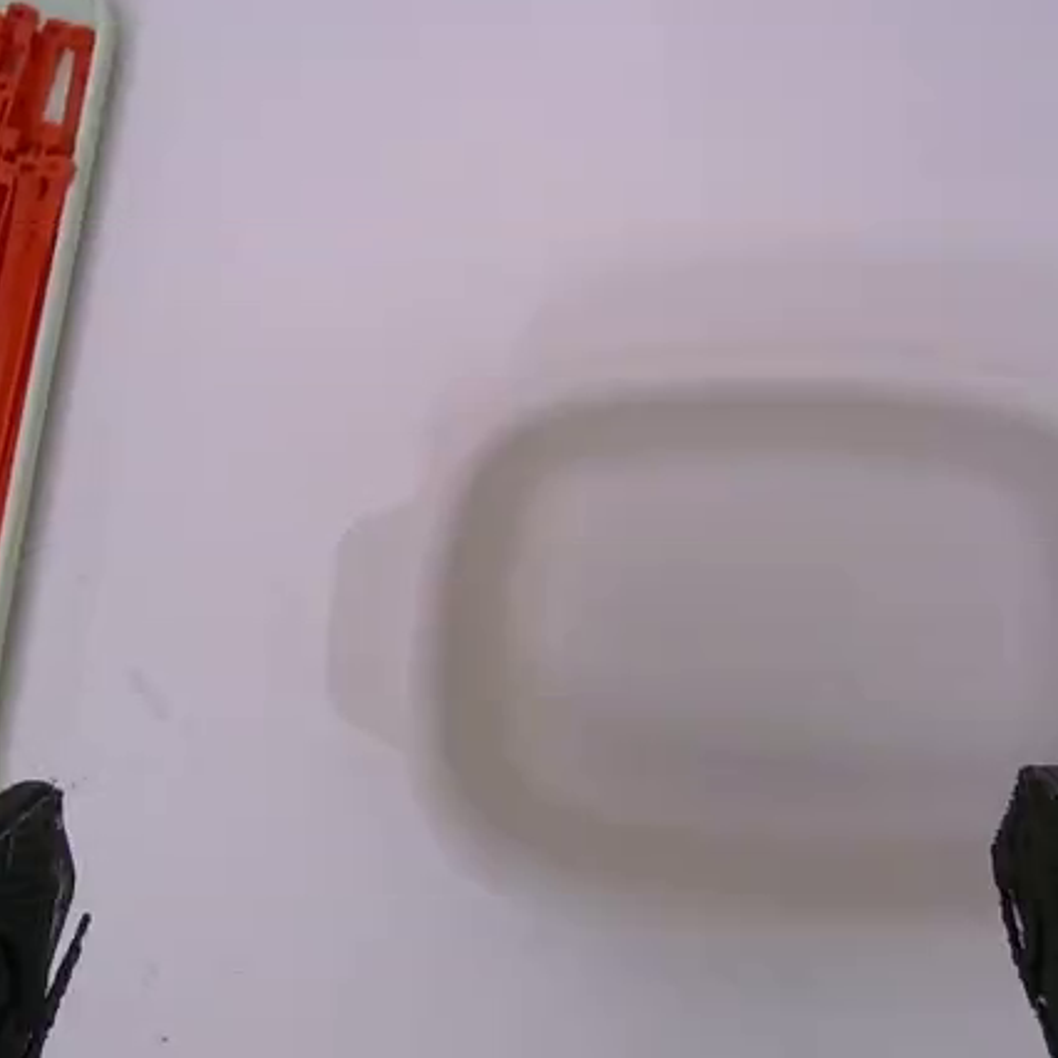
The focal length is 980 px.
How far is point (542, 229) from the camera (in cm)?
31.6
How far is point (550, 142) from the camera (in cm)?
32.0
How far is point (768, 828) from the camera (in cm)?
27.5
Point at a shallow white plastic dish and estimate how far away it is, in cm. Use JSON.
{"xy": [761, 629], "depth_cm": 28.4}
